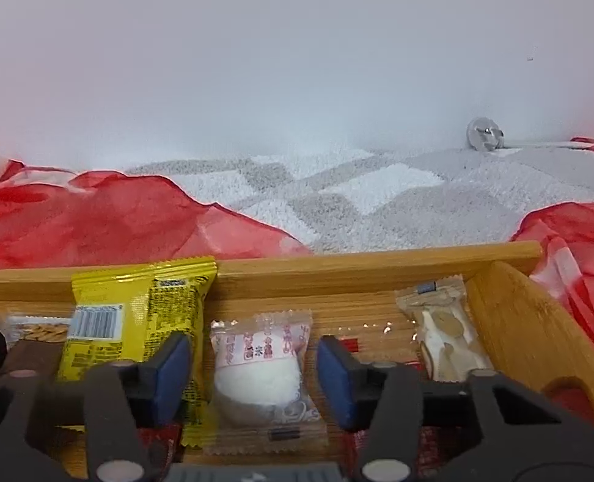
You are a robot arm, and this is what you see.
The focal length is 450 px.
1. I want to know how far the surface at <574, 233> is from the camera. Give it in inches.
Estimated at 10.0in.
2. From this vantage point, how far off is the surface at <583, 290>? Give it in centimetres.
Roughly 19.4cm from the viewpoint.
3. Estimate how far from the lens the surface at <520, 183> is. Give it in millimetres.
Approximately 324mm.
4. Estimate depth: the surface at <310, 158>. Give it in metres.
Somewhere near 0.394m.
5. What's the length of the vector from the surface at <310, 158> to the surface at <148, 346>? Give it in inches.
Straight line: 10.1in.
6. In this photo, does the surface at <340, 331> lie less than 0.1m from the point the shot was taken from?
No
